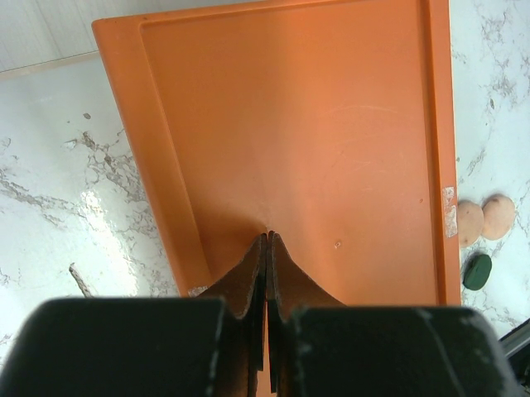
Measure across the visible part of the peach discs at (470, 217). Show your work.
Real span ≈ 5.7 cm
Edges: (470, 201), (470, 245)
Span in pixels = 245 - 201 = 44 px
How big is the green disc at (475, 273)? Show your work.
Real span ≈ 5.3 cm
Edges: (467, 289), (486, 254)
Span in pixels = √((486 - 467)² + (289 - 254)²) = 40 px
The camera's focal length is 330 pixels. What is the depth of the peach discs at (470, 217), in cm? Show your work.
Distance from the camera = focal length · real span / span in pixels = 330 · 5.7 / 44 = 42.8 cm
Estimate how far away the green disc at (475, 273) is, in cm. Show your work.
Distance from the camera = focal length · real span / span in pixels = 330 · 5.3 / 40 = 43.7 cm
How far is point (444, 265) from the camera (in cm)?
19.5
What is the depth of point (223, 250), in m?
0.144
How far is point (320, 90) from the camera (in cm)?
14.7
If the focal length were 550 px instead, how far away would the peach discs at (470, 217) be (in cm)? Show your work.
Distance from the camera = focal length · real span / span in pixels = 550 · 5.7 / 44 = 71.2 cm
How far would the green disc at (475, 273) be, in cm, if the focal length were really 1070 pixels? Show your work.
Distance from the camera = focal length · real span / span in pixels = 1070 · 5.3 / 40 = 141.8 cm
